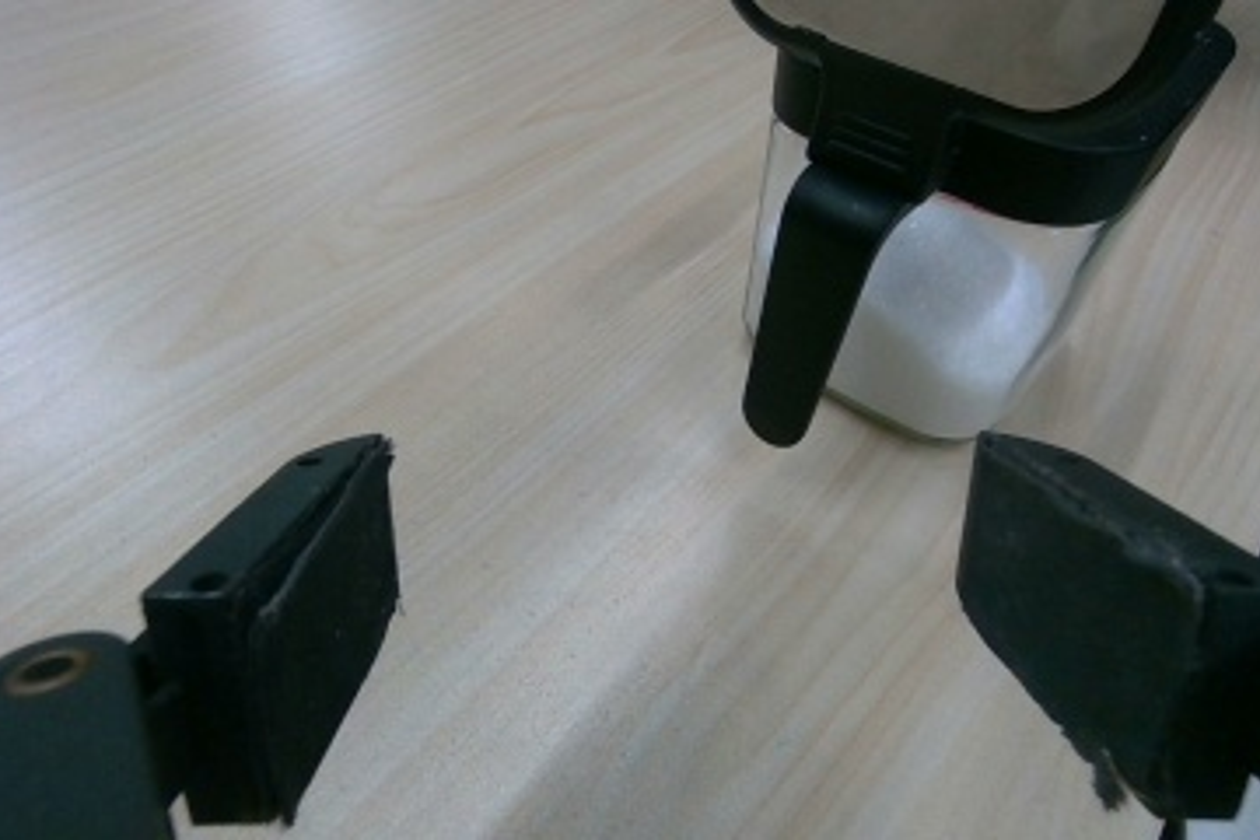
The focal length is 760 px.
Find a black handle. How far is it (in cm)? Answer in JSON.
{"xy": [838, 218], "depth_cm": 13.3}
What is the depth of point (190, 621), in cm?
6.1
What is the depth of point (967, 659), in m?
0.15
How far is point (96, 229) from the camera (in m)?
0.25
